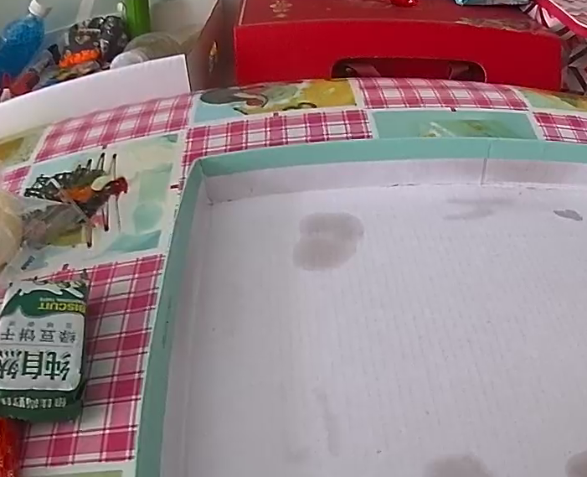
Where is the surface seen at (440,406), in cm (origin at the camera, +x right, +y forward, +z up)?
(5.6, 18.4, -6.3)

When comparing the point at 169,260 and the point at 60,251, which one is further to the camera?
the point at 60,251

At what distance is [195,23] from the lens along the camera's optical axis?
68.7 cm

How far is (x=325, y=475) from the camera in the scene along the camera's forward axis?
0.167 m

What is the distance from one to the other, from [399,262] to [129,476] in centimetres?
15.8

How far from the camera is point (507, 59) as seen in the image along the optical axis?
0.490 m

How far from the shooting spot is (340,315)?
226 millimetres

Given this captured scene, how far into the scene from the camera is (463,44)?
486 mm

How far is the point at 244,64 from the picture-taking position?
0.486 metres

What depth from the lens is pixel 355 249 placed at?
26.0 centimetres

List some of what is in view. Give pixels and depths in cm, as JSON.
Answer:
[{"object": "shallow teal-rimmed tray", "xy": [165, 350], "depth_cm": 20.4}, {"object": "green biscuit packet", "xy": [39, 355], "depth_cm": 19.3}, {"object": "bottle", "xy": [18, 36], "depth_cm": 60.3}]

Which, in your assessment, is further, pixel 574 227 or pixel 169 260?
pixel 574 227

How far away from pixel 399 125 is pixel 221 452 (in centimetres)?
25.4

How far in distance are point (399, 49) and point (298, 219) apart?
29.2 cm

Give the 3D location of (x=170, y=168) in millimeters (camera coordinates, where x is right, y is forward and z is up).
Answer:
(-81, 339, 50)

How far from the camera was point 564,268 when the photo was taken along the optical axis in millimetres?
240

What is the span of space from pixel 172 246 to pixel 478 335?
143mm

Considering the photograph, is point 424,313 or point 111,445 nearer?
point 111,445
